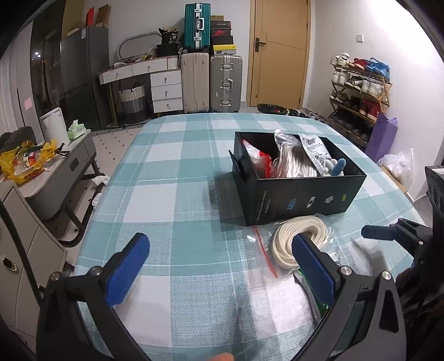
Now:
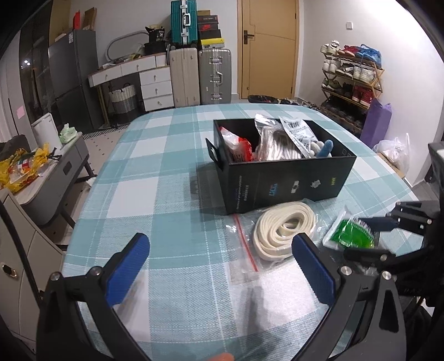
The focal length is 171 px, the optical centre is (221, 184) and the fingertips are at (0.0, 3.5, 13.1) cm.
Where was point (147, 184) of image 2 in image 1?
[165, 190]
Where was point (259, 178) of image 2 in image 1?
[280, 192]
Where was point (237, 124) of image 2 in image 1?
[257, 137]
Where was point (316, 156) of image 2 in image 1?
[330, 173]
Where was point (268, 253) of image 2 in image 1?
[286, 262]
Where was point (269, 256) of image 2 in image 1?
[287, 265]
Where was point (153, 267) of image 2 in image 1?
[175, 274]
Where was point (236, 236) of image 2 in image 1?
[256, 246]
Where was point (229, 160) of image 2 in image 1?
[256, 175]
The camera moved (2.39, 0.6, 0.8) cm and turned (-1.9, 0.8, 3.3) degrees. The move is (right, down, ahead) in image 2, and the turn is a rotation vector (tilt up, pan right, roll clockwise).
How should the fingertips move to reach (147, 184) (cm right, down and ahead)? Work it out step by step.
Match in image 1: (165, 190)
Lens distortion: too large to triangulate
Depth by eye ≈ 24.1 cm
Right of the camera ≈ -11.1 cm
Down from the camera ≈ 0.0 cm
Offset = (right, down, depth) − fingertips = (-11.1, 0.0, 24.1) − (0.0, 3.5, 13.1) = (-11.1, -3.5, 11.0) cm
Between the fingers? no
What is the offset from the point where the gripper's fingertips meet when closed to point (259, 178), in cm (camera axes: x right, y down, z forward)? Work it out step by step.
Match in image 1: (280, 192)
Lens distortion: too large to triangulate
Depth by eye ≈ 16.5 cm
Right of the camera = (x − centre x) × depth ÷ focal length = (259 − 221) × 16.5 ÷ 171 = 3.7 cm
Down from the camera = (y − centre y) × depth ÷ focal length = (178 − 184) × 16.5 ÷ 171 = -0.6 cm
Offset = (right, down, depth) − fingertips = (3.7, -0.6, 16.5) − (0.0, 3.5, 13.1) = (3.7, -4.1, 3.4) cm
Between the fingers? no
